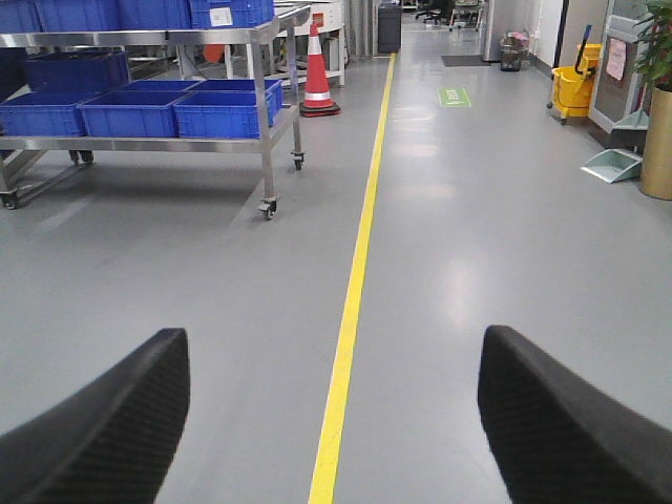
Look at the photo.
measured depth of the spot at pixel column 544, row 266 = 2.43 m
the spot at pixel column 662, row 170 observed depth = 3.08 m
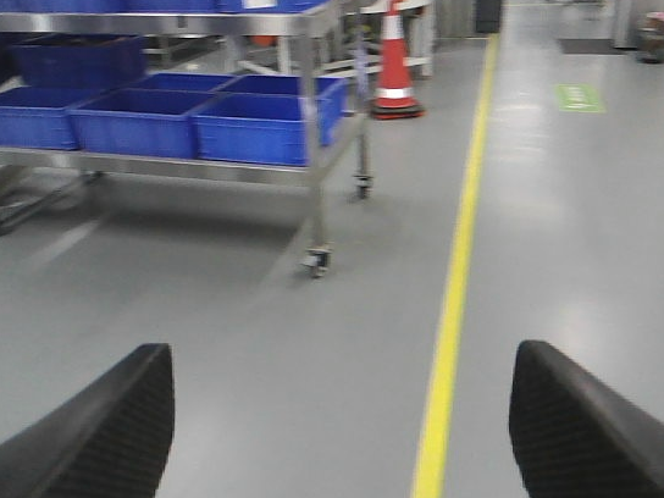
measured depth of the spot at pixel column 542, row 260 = 2.24 m
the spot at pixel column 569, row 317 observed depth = 1.92 m
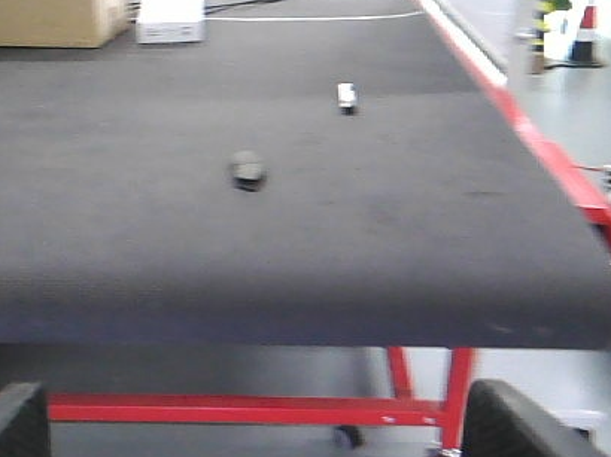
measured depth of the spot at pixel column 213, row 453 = 1.58 m
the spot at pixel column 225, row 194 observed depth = 0.87 m
